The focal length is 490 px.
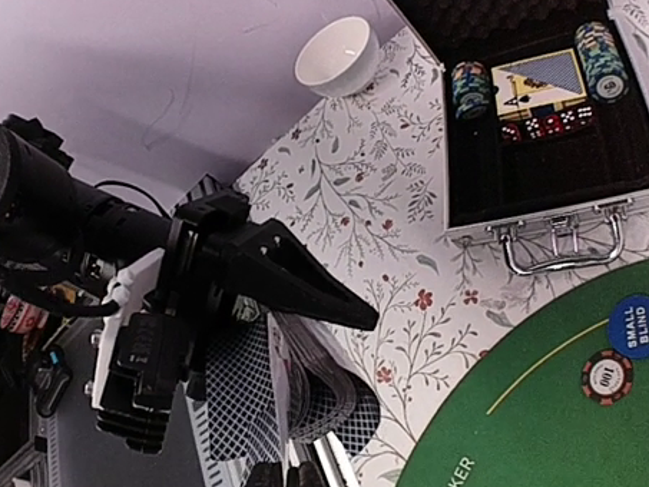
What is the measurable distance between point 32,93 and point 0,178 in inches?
20.54

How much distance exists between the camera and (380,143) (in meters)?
0.563

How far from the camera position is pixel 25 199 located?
180 millimetres

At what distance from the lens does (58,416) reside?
730 millimetres

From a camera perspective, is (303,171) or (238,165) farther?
(238,165)

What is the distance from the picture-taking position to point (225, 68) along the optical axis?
0.654m

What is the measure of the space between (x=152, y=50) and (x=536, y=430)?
623mm

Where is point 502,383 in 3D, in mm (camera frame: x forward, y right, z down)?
(362, 142, 110)

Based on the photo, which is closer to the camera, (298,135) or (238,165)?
(298,135)

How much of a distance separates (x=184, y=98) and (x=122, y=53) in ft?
0.372

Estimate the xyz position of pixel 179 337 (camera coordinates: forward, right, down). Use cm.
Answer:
(17.6, -5.4, 3.6)

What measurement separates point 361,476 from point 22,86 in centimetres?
63.6

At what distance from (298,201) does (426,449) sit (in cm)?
34.0

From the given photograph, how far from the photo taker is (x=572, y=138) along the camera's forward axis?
404 millimetres

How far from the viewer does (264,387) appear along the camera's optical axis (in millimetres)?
201

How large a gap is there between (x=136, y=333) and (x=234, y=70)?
57.1 cm

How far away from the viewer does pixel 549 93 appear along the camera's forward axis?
16.38 inches

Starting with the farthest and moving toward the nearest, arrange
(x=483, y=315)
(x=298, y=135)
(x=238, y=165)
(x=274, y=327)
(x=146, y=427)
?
1. (x=238, y=165)
2. (x=298, y=135)
3. (x=483, y=315)
4. (x=274, y=327)
5. (x=146, y=427)

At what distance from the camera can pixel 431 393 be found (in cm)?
39.6

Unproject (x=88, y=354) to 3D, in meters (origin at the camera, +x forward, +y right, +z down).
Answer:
(0.744, -0.396, 0.191)

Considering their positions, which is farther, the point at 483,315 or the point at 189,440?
the point at 189,440

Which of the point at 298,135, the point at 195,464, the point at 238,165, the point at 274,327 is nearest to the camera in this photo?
the point at 274,327

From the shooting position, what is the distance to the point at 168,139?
699 mm
